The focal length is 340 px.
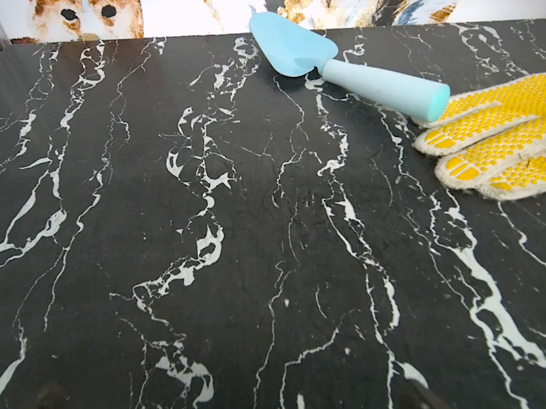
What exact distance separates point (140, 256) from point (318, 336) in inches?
4.29

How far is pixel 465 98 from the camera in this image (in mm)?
290

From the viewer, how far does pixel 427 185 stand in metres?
0.238

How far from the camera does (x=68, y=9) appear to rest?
13.93 inches

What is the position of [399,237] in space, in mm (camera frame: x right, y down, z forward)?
(74, 19, 211)

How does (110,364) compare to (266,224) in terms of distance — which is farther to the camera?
(266,224)

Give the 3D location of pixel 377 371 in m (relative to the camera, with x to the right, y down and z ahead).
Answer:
(0.048, 0.073, 0.163)

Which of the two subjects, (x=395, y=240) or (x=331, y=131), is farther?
(x=331, y=131)

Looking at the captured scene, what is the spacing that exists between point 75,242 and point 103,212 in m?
0.025

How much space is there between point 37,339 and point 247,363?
109 mm

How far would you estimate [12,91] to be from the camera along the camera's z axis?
0.962 ft

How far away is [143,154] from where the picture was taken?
247mm

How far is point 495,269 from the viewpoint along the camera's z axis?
201 millimetres

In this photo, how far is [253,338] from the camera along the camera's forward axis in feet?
0.550

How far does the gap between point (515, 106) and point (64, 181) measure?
0.342 metres

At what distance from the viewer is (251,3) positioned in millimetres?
375

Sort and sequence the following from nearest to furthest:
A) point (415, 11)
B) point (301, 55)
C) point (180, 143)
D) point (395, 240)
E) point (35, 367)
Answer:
point (35, 367)
point (395, 240)
point (180, 143)
point (301, 55)
point (415, 11)

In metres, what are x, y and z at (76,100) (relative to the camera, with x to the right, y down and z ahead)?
(-0.179, -0.088, 0.287)

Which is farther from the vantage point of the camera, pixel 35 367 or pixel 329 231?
pixel 329 231

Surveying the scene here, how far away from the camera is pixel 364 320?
0.177 metres

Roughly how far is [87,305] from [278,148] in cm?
16.2

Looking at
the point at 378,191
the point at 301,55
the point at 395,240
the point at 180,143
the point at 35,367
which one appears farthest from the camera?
the point at 301,55

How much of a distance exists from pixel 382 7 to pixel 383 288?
12.85 inches
